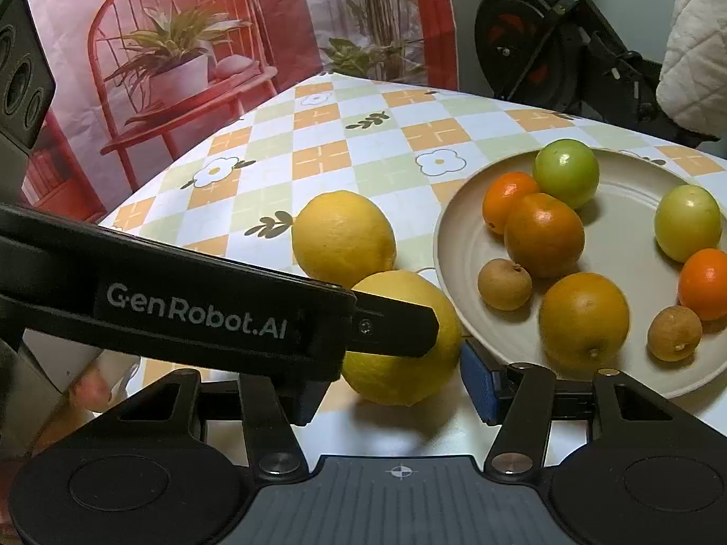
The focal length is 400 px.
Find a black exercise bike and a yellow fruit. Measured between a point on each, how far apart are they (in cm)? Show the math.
Black exercise bike: at (548, 48), depth ~ 97.9 cm
Yellow fruit: at (342, 237), depth ~ 20.3 cm
Difference across the image ~ 75.3 cm
Depth difference = 97.9 - 20.3 = 77.6 cm
Distance = sqrt(difference across the image**2 + depth difference**2) = sqrt(75.3**2 + 77.6**2) = 108.1 cm
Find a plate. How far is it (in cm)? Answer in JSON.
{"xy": [621, 249], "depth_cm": 21.7}
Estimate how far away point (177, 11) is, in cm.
63.3
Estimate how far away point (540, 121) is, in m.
0.36
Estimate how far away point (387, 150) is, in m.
0.35
